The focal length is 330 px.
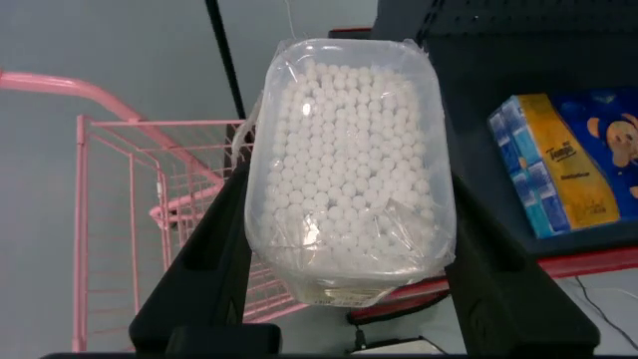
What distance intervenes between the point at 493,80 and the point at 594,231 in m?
0.205

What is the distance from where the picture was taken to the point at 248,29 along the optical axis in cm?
155.7

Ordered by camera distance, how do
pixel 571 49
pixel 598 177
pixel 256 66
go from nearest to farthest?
1. pixel 598 177
2. pixel 571 49
3. pixel 256 66

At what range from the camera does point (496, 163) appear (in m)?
0.364

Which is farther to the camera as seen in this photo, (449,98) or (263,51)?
(263,51)

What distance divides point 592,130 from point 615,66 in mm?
189

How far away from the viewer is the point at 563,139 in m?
0.321

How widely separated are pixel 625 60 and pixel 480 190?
311mm

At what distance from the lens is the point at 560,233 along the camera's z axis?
30.7 centimetres

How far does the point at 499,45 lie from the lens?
0.424 meters

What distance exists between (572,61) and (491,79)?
12.9 cm

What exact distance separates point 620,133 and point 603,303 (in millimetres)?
1280

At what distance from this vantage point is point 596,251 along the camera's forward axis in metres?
0.339

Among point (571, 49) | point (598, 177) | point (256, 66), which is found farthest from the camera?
point (256, 66)

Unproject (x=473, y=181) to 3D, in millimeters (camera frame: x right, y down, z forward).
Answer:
(172, -3, 354)

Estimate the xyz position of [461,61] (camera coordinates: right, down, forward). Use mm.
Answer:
(182, -155, 406)

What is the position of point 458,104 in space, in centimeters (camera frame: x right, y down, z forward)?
(16.9, -9.5, 38.5)

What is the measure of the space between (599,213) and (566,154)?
0.062 meters

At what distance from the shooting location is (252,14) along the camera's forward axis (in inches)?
62.24

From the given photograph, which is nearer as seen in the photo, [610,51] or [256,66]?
[610,51]

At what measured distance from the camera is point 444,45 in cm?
41.0

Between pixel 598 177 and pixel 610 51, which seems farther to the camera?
pixel 610 51

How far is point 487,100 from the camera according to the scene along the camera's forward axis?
1.287ft
